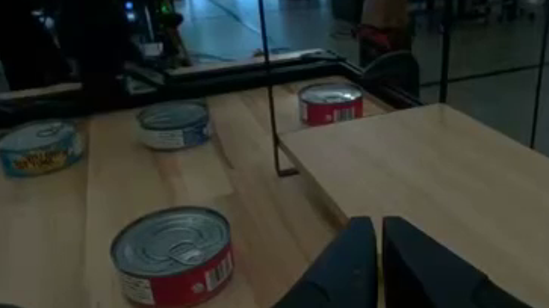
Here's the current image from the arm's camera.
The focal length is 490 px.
1. Give the along-axis distance from the fingertip plane to the red tin at <171, 255>.
20.0 centimetres
2. what's the in-plane offset to the red tin at <171, 255> from the tool tip's line
12.2 centimetres to the left, then 13.0 centimetres down
